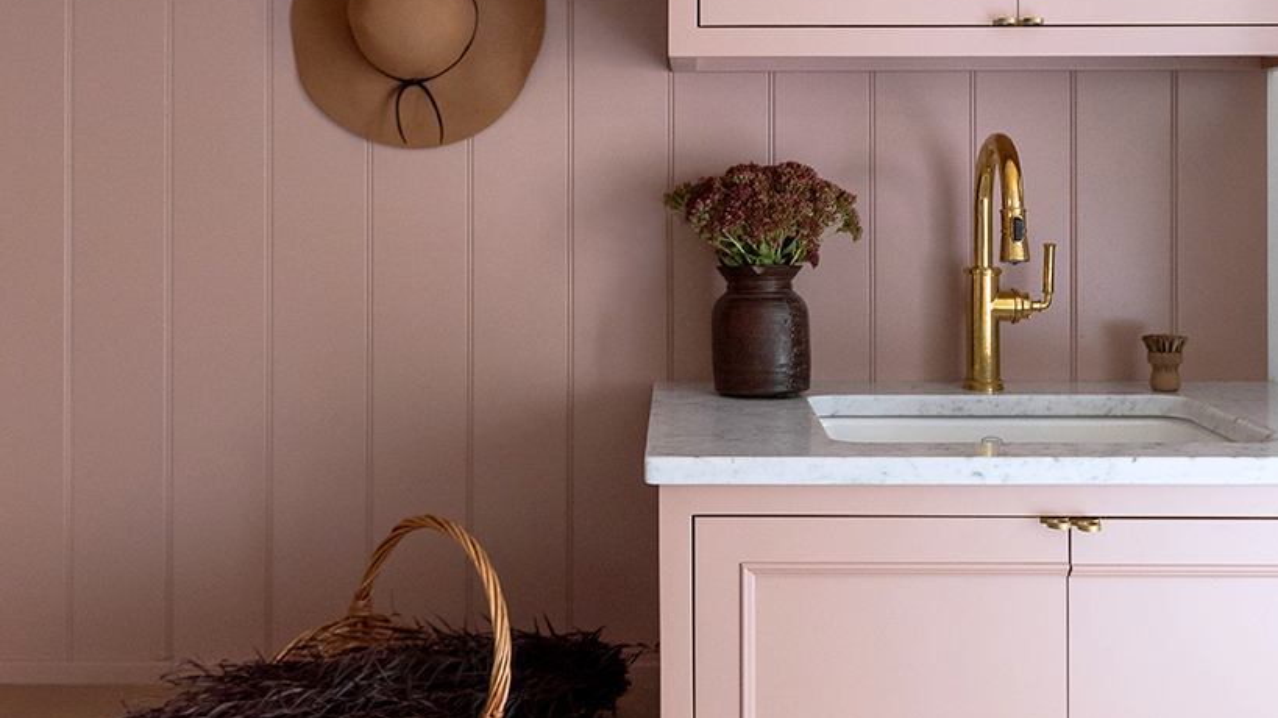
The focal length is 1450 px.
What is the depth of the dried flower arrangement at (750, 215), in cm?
196.2
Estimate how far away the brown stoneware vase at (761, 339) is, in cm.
195.6
